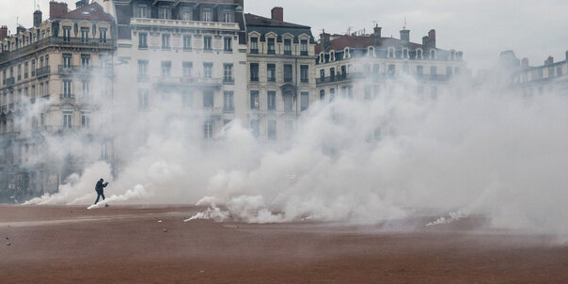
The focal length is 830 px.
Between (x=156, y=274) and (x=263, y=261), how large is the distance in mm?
3747

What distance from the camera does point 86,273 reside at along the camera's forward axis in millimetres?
22820

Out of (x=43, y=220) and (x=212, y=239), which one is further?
(x=43, y=220)

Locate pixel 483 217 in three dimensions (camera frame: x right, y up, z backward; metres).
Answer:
(10.75, -4.07, -44.67)

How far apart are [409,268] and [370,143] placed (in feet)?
103

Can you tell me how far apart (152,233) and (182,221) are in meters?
7.67

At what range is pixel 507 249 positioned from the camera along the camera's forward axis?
27.6m

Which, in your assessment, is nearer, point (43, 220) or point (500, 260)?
point (500, 260)

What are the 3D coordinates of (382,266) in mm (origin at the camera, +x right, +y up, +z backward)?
(2796, -3546, -23634)

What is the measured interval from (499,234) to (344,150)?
20.8 metres

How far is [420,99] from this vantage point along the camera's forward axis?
5927cm

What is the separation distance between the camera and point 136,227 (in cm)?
4007

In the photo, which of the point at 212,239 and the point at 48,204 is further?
the point at 48,204

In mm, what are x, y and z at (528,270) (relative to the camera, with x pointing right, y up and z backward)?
(6625, -3471, -22477)

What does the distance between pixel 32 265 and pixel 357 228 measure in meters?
17.0

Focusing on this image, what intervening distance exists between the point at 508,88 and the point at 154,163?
1578 inches

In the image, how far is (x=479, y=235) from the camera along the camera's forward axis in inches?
1318

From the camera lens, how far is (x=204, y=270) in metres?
23.2

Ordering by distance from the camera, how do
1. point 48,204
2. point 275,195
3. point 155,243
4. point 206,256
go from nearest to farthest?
1. point 206,256
2. point 155,243
3. point 275,195
4. point 48,204

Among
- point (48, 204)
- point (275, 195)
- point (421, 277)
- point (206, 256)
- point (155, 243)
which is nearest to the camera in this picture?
point (421, 277)

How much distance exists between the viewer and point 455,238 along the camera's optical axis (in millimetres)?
32151

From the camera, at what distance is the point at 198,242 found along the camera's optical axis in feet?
103

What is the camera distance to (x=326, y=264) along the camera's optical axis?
24.1 m
